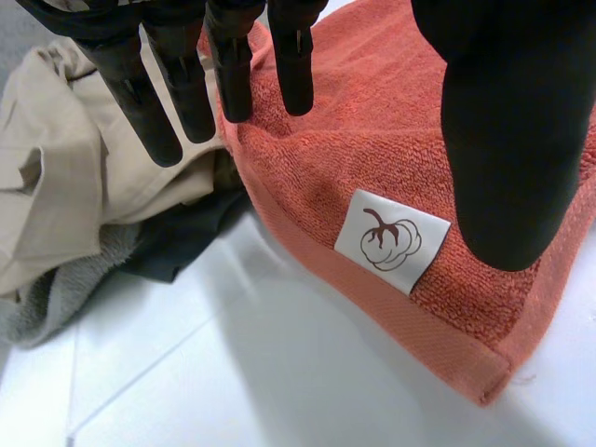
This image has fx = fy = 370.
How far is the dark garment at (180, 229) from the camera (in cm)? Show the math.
True span ≈ 8.3 cm
Endpoints: (136, 274), (218, 192)
Span in the image = √((218 - 136)² + (274 - 192)²) = 116 px
Distance from the camera = focal length · true span / span in the image = 370 · 8.3 / 116 = 26.5 cm
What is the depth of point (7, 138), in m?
0.276
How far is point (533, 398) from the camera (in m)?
0.122
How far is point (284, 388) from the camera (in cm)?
16.2
